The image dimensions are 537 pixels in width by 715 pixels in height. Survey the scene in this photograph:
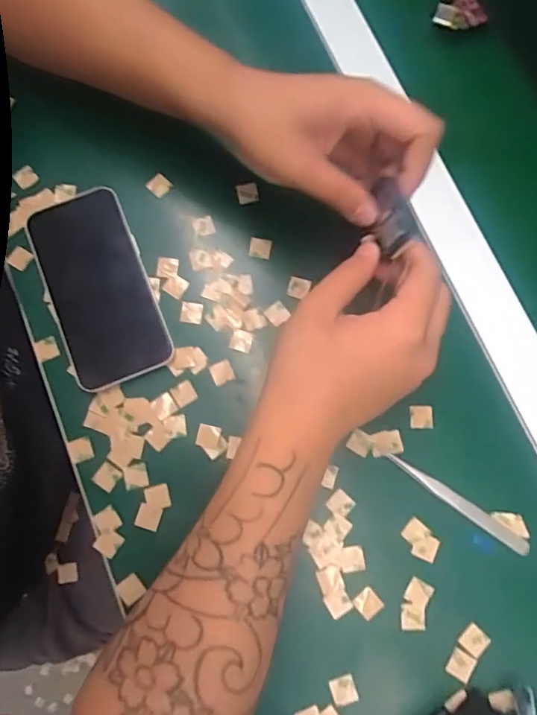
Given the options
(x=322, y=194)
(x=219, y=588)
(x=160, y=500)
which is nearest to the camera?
(x=219, y=588)

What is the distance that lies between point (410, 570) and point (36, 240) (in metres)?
0.36

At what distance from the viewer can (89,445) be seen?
1.206 ft

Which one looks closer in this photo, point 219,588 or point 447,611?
point 219,588

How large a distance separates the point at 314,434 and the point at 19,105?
370 millimetres

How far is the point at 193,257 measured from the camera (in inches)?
15.54

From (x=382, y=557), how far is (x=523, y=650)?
10.4 centimetres

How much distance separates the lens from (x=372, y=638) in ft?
1.10

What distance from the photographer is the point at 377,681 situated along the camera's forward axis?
330mm

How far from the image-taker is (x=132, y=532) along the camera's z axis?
1.162ft

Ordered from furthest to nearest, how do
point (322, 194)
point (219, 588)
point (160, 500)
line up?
1. point (160, 500)
2. point (322, 194)
3. point (219, 588)

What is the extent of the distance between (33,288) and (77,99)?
0.16 metres

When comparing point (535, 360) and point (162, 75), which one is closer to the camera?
point (162, 75)

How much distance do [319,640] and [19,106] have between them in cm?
46.6

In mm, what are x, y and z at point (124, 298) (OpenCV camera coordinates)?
(-105, -44, 386)

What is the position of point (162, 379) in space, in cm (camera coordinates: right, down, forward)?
(-7.6, 1.6, 37.5)

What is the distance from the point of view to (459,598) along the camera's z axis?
1.123 feet

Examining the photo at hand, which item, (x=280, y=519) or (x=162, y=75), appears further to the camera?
(x=162, y=75)

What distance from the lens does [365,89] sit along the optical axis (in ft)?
0.95

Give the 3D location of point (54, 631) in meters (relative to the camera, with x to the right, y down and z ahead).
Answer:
(-0.183, 0.235, 0.449)

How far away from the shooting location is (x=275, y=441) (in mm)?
284

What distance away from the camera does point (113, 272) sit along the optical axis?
390 mm

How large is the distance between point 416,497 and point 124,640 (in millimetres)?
200
